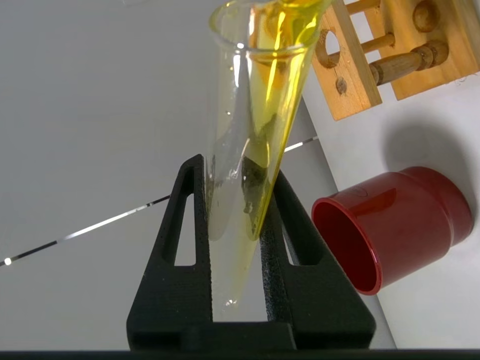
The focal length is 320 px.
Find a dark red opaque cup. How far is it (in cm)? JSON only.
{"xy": [391, 223], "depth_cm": 22.6}
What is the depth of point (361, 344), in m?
0.065
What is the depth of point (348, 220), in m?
0.293
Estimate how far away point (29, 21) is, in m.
0.362
